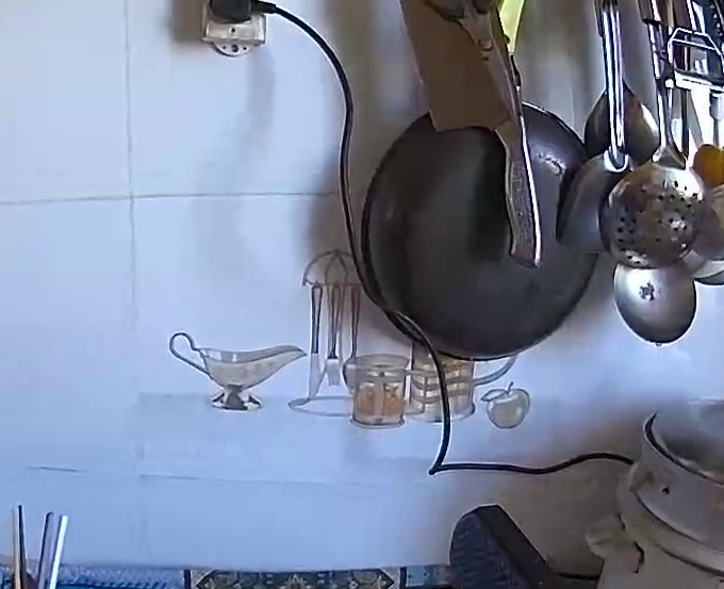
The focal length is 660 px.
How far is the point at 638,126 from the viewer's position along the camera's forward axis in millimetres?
543

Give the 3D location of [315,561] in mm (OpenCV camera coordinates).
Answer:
(-40, 292, 683)

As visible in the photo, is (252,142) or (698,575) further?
(252,142)

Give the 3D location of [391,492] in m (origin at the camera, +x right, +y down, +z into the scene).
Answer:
(0.037, 0.206, 0.676)

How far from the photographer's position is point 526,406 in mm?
671

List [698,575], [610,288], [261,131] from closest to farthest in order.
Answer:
[698,575] → [261,131] → [610,288]

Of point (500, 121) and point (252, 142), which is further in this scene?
point (252, 142)

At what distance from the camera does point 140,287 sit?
0.61 meters

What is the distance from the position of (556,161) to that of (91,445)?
0.54 metres

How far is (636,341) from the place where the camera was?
671mm

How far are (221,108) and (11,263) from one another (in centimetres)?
26.7

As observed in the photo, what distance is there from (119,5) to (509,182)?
39.6cm

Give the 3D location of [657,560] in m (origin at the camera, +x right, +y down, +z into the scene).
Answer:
(0.279, 0.222, 0.512)

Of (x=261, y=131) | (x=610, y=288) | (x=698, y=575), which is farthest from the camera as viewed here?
(x=610, y=288)

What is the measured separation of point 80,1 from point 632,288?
0.60 meters

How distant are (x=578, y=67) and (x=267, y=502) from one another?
21.63 inches

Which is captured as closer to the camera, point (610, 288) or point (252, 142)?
point (252, 142)

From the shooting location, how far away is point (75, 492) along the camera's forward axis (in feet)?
2.12

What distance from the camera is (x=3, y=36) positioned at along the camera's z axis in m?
0.56

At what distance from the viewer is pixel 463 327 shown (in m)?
0.59

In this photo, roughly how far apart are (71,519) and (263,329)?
1.019ft

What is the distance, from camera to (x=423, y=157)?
54.5cm

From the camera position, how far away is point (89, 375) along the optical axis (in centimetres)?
62.5
